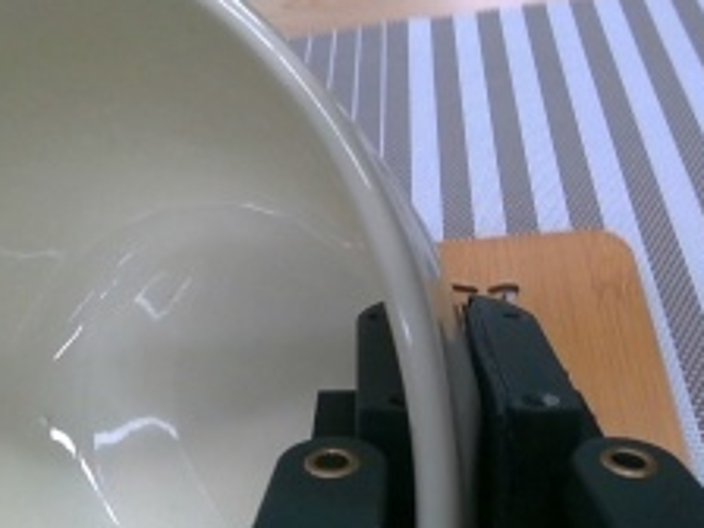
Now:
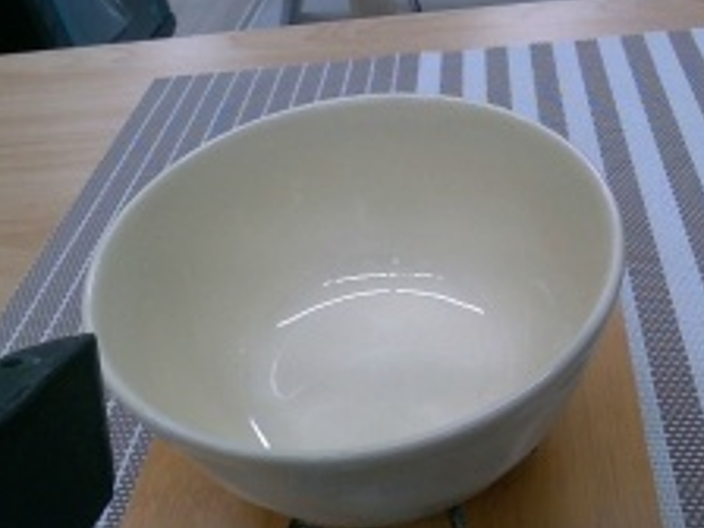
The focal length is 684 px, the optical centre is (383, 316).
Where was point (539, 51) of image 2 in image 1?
[532, 13]
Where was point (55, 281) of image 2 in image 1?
hidden
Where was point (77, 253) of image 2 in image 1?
hidden
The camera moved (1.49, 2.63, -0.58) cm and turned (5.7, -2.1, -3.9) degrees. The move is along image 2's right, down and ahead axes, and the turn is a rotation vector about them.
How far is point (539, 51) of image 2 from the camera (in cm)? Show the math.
Match in image 1: (532, 13)
Lens distortion: small
With the camera's turn undone = (532, 13) rotated by (-5.7, 2.1, 3.9) degrees = (570, 100)
Shift in y = 100 − 51 = 49 px
Pixels from centre = 100 − 316 = -216 px
Depth = (focal length × move down − pixels from centre × move ahead) / shift = (684 × 2.63 − (-216) × (-0.58)) / 49 = (1798.92 − 125.28) / 49 = 1673.64 / 49 = 34.2 cm
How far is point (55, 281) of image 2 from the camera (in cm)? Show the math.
Match in image 1: hidden, so can't triangulate
Depth by eye ≈ 27.0 cm
